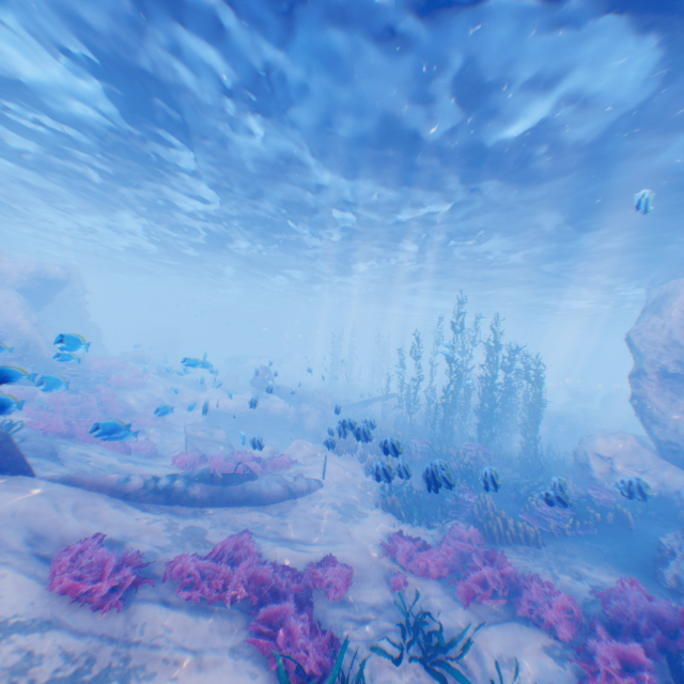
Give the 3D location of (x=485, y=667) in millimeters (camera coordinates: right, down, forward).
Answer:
(2517, 5698, 5988)

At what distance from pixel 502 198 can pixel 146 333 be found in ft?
169

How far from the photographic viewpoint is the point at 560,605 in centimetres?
673

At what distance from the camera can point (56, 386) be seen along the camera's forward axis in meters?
8.23

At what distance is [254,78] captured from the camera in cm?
984

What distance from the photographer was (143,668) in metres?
4.93

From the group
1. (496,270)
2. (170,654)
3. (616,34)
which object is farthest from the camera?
(496,270)

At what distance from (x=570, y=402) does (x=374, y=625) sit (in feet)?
134

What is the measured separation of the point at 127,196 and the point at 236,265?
1567 cm

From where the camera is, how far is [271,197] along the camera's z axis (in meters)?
17.8

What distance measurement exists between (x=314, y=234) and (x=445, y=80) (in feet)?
47.4

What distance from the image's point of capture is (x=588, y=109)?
9.49 meters

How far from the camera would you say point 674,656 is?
5559mm

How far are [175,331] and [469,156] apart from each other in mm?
47320

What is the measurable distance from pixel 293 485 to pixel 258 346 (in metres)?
57.1

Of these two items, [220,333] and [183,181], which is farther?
[220,333]

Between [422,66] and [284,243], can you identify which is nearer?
[422,66]

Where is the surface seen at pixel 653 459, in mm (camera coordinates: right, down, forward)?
(11465, 4307, 12586)

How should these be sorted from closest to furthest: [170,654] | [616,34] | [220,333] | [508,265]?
[170,654] → [616,34] → [508,265] → [220,333]

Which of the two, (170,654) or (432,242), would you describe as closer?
(170,654)

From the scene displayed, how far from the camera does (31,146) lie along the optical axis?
1550 cm

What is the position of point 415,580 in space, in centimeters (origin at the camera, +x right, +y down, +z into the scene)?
(175, 571, 818)

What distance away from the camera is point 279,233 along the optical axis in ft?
77.0
